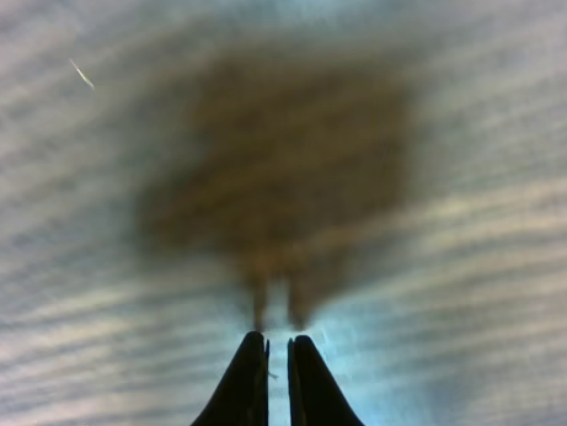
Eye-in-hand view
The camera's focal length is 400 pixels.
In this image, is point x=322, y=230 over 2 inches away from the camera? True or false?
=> true
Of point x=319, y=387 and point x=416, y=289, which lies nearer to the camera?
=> point x=319, y=387
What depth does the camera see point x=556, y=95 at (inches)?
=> 3.3 inches
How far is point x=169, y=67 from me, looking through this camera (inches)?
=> 3.3 inches
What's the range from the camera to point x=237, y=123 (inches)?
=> 3.5 inches
